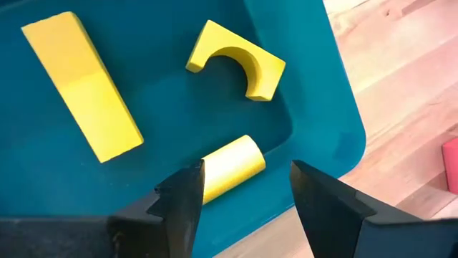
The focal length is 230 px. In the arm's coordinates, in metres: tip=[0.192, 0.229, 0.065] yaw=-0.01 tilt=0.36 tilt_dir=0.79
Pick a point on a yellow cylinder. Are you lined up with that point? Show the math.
Yellow cylinder: at (236, 162)
Going straight down, the gripper lands at: (223, 150)
Error right in the picture ≈ 0.007 m
Error up in the picture ≈ -0.007 m
Picture right, in the arm's axes = (cos(yaw), sin(yaw)) = (cos(-0.01), sin(-0.01)) = (1.000, -0.010)
Picture up, in the arm's axes = (-sin(yaw), cos(yaw)) = (0.010, 1.000)
Move = error right · picture right + error up · picture up = 0.007 · (1.000, -0.010) + (-0.007) · (0.010, 1.000) = (0.007, -0.007) m
Target = tip + move = (0.192, 0.229) + (0.007, -0.007) = (0.199, 0.222) m
Length of the move = √(0.007² + (-0.007)²) = 0.010 m
Lined up (within 0.02 m)? 0.010 < 0.02, so yes
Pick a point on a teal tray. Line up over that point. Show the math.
Teal tray: at (193, 111)
Going straight down, the gripper lands at: (223, 150)
Error right in the picture ≈ -0.019 m
Error up in the picture ≈ 0.028 m
Picture right, in the arm's axes = (cos(yaw), sin(yaw)) = (cos(-0.01), sin(-0.01)) = (1.000, -0.010)
Picture up, in the arm's axes = (-sin(yaw), cos(yaw)) = (0.010, 1.000)
Move = error right · picture right + error up · picture up = -0.019 · (1.000, -0.010) + 0.028 · (0.010, 1.000) = (-0.019, 0.028) m
Target = tip + move = (0.192, 0.229) + (-0.019, 0.028) = (0.173, 0.257) m
Length of the move = √((-0.019)² + 0.028²) = 0.034 m
Lined up already (within 0.02 m)? 0.034 ≥ 0.02, so no
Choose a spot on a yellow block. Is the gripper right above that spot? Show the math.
Yellow block: at (56, 35)
Going straight down, the gripper lands at: (223, 150)
Error right in the picture ≈ -0.101 m
Error up in the picture ≈ 0.073 m
Picture right, in the arm's axes = (cos(yaw), sin(yaw)) = (cos(-0.01), sin(-0.01)) = (1.000, -0.010)
Picture up, in the arm's axes = (-sin(yaw), cos(yaw)) = (0.010, 1.000)
Move = error right · picture right + error up · picture up = -0.101 · (1.000, -0.010) + 0.073 · (0.010, 1.000) = (-0.100, 0.074) m
Target = tip + move = (0.192, 0.229) + (-0.100, 0.074) = (0.092, 0.303) m
Length of the move = √((-0.100)² + 0.074²) = 0.124 m
Lined up (within 0.02 m)? 0.124 ≥ 0.02, so no
